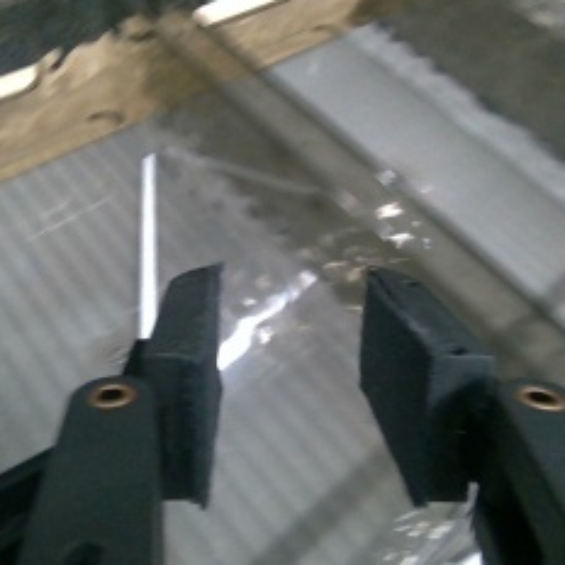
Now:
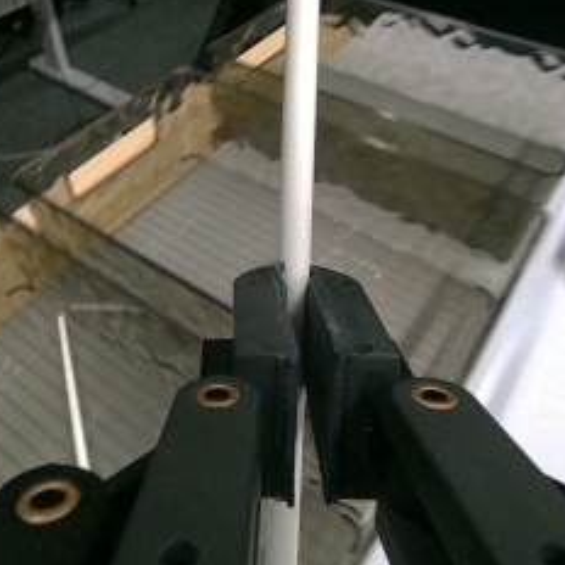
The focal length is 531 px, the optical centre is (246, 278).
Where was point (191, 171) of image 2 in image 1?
[320, 45]
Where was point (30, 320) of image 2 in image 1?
[111, 154]
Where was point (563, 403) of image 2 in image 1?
out of view
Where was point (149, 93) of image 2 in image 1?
out of view
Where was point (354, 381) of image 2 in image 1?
on the gripper
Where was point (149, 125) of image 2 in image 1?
out of view
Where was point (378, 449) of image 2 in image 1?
on the gripper
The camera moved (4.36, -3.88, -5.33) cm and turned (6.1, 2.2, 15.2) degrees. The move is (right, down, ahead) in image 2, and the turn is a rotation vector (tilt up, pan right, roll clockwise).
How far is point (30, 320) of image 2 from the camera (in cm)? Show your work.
In image 1: (111, 154)
Lens distortion: small
Without the rotation = (111, 154) rotated by (-6.1, -2.2, -15.2) degrees = (71, 253)
Parallax in y = 253 - 320 = -67 px
Pixels from centre = 253 - 278 = -25 px
Depth = (focal length * move down - pixels from centre * move ahead) / parallax = (531 * (-3.88) - (-25) * (-5.33)) / (-67) = (-2060.28 - 133.25) / (-67) = -2193.53 / (-67) = 32.7 cm
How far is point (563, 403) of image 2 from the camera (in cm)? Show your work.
In image 1: out of view, so can't triangulate
Depth by eye: about 29.3 cm
